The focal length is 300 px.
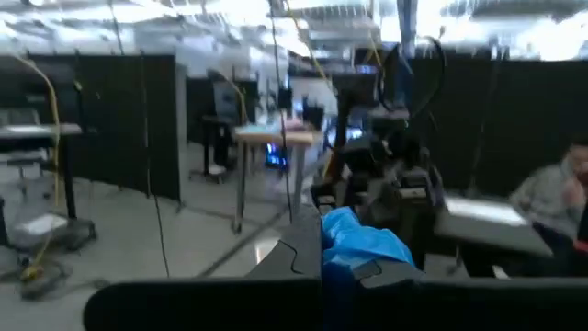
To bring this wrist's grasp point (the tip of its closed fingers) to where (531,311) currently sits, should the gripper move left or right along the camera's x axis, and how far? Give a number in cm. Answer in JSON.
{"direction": "right", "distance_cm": 1.9}

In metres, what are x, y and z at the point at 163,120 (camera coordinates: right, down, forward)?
(-1.452, -0.518, 3.225)

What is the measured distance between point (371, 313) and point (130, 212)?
3718mm

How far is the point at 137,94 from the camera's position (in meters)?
3.184

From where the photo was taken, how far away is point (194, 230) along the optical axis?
295.5cm

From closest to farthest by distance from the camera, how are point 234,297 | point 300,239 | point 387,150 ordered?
point 234,297
point 300,239
point 387,150

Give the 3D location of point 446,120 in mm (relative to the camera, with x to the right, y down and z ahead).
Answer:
(1203, -381, 2371)

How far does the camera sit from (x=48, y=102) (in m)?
2.198

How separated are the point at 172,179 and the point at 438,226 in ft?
10.116

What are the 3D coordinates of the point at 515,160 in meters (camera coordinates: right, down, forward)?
(1.660, -0.062, 2.233)

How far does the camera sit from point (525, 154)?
2.203 m

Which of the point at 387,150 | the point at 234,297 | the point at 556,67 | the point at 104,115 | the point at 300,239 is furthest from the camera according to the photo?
the point at 104,115

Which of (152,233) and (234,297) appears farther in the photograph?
(152,233)

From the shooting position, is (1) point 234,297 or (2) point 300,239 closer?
(1) point 234,297

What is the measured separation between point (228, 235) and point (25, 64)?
6.676ft

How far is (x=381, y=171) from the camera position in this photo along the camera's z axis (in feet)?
1.468

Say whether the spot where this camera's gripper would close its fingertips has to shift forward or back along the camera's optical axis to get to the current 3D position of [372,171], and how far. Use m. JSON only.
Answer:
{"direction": "forward", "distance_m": 0.342}

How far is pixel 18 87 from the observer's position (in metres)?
2.146

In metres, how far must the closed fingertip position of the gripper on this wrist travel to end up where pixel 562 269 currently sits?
0.790

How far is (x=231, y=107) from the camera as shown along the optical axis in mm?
3722

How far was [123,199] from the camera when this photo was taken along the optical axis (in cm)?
358.7

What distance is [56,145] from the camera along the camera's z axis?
242.3 cm

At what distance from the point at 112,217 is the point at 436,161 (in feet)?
10.548

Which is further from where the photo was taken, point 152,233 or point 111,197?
point 111,197

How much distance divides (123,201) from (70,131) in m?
1.425

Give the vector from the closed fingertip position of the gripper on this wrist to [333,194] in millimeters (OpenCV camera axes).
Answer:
(45, 20, 347)

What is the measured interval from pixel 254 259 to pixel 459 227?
1.818m
